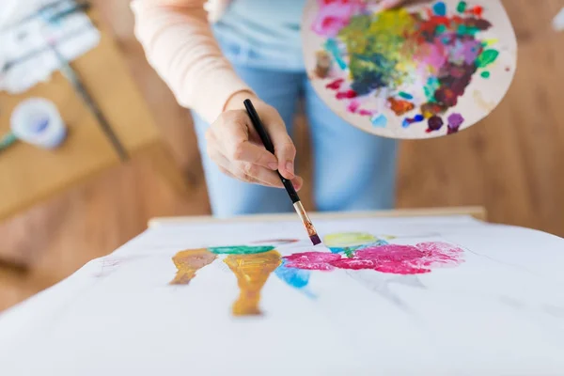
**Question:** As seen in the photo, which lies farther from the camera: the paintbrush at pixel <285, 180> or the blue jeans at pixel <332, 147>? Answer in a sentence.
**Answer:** Of the paintbrush at pixel <285, 180> and the blue jeans at pixel <332, 147>, the one with the larger depth is the blue jeans.

